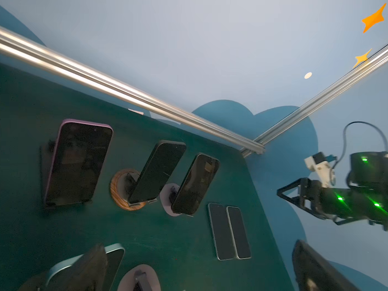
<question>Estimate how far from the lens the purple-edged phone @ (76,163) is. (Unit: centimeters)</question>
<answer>28.3</answer>
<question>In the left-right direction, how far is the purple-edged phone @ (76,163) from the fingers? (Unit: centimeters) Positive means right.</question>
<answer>-18.6</answer>
